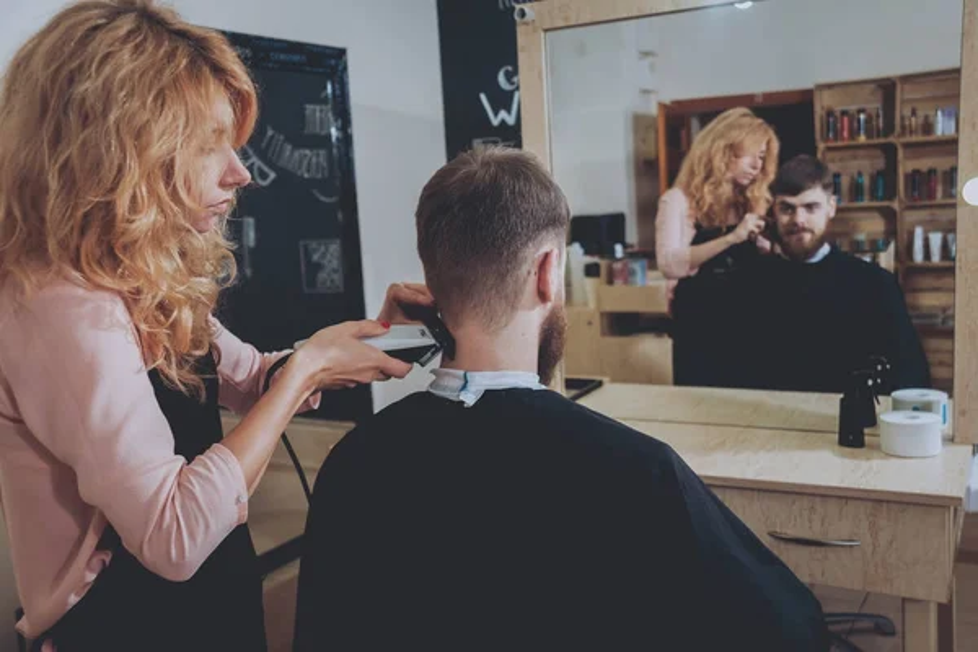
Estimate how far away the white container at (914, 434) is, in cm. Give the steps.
Opposite edges: (879, 434), (942, 434)
Physical size ≈ 13.1 cm
Size in the image = 942 − 879 = 63 px
Focal length ≈ 870 px
Distance = focal length × physical size / size in the image = 870 × 13.1 / 63 = 180.9 cm
